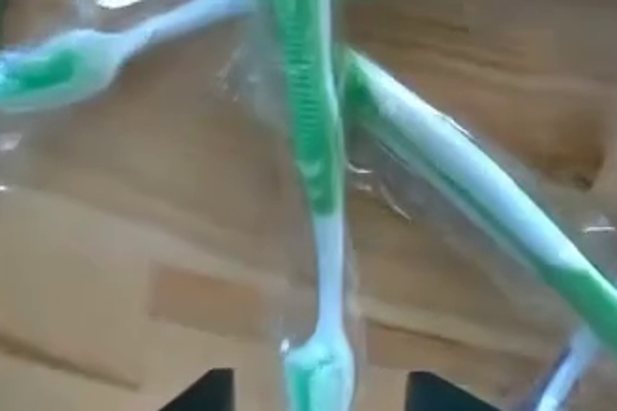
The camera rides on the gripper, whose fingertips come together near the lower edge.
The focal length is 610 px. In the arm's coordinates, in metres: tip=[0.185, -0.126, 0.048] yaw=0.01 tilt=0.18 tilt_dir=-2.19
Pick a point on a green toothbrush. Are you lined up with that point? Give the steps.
Green toothbrush: at (321, 175)
Spot straight below the gripper: (324, 278)
Offset right in the image ≈ -0.002 m
Offset up in the image ≈ 0.027 m
Image right, in the arm's axes = (cos(yaw), sin(yaw)) = (cos(0.01), sin(0.01)) = (1.000, 0.010)
Image up, in the arm's axes = (-sin(yaw), cos(yaw)) = (-0.010, 1.000)
Move = offset right × image right + offset up × image up = -0.002 × (1.000, 0.010) + 0.027 × (-0.010, 1.000) = (-0.002, 0.027) m
New position = tip + move = (0.185, -0.126) + (-0.002, 0.027) = (0.183, -0.099) m
Distance to move = √((-0.002)² + 0.027²) = 0.027 m
Lined up (within 0.02 m)? 0.027 ≥ 0.02, so no
